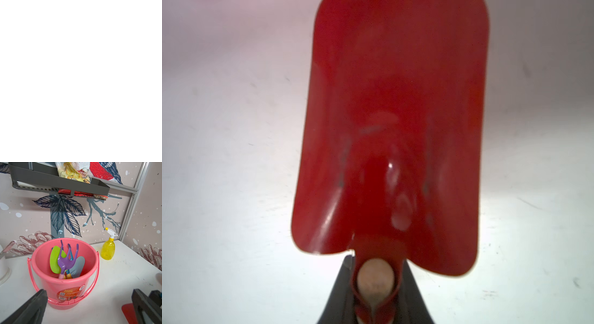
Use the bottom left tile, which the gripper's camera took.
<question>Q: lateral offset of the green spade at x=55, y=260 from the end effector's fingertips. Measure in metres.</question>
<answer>0.133 metres left</answer>
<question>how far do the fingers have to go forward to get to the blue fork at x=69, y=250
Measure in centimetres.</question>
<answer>23.2 centimetres</answer>
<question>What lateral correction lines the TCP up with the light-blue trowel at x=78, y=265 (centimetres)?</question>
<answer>5.2 centimetres left</answer>
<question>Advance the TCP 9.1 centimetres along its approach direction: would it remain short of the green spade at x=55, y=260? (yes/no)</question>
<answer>yes</answer>
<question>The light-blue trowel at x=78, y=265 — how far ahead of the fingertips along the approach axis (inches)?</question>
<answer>9.6 inches</answer>
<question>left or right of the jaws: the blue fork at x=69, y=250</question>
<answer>left</answer>
